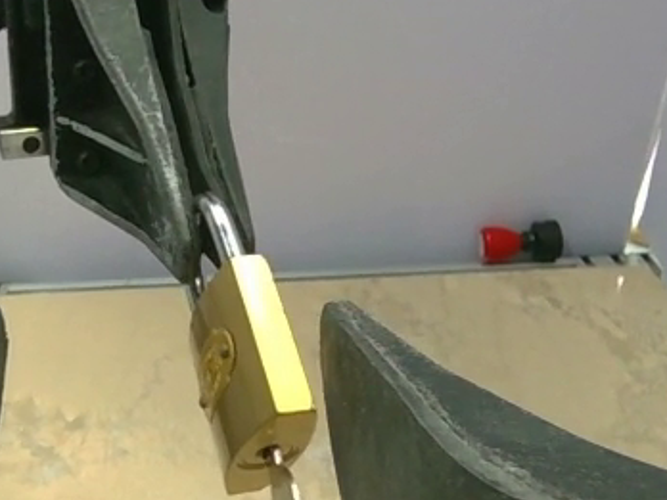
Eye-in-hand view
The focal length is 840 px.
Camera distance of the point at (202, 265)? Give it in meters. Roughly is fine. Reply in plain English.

Seen from the camera, the point at (202, 265) lies at a depth of 0.21 m.

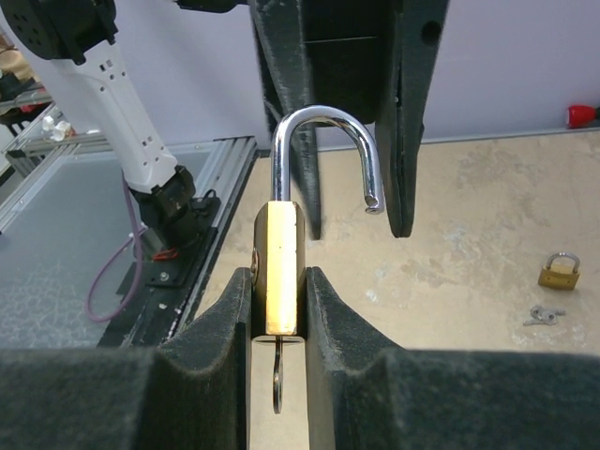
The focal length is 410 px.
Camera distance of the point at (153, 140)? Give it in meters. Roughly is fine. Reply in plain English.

Seen from the camera, the point at (153, 140) lies at a depth of 0.55 m.

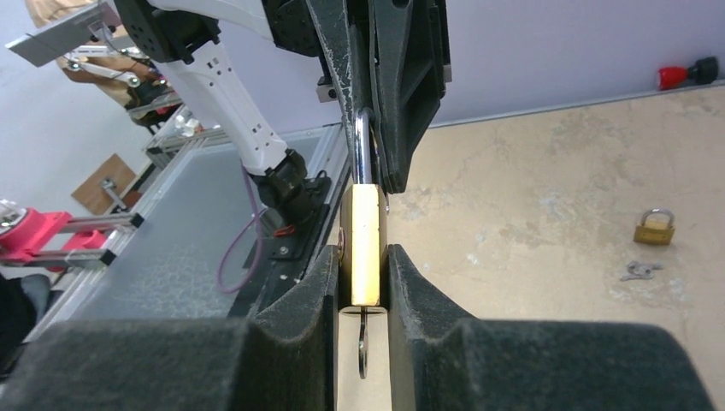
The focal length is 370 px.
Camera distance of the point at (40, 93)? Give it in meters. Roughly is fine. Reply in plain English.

Seen from the camera, the point at (40, 93) lies at a depth of 2.38 m.

